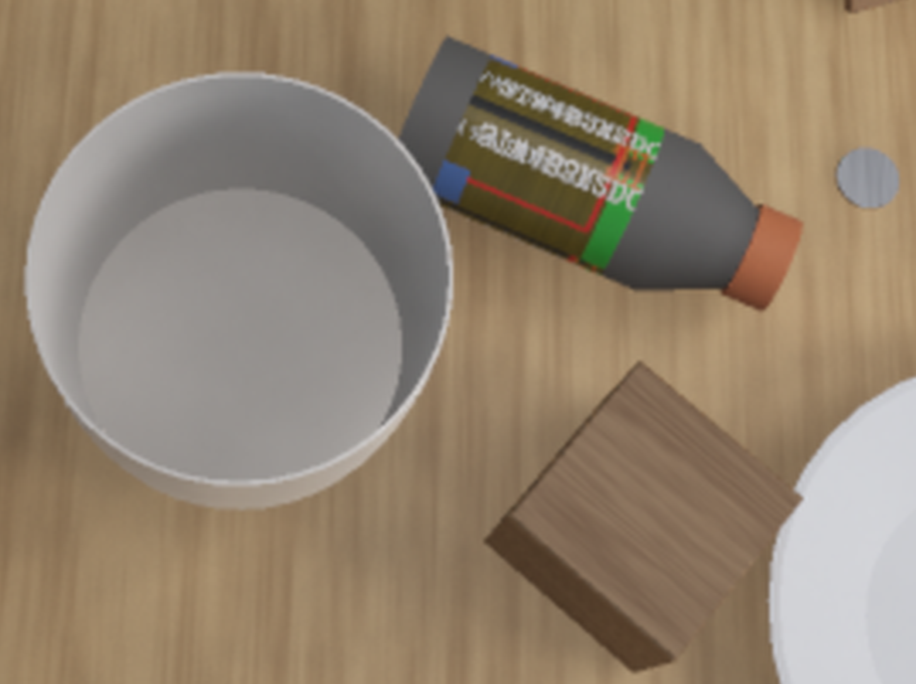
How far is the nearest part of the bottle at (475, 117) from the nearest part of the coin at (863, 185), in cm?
3.3 cm
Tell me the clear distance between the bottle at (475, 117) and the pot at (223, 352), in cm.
1.1 cm
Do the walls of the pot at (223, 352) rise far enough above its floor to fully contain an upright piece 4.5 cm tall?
Yep
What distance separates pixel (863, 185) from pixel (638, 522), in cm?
15.5 cm
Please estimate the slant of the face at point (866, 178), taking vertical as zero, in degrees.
90°
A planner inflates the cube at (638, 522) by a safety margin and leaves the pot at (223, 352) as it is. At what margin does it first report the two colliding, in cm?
3.8 cm
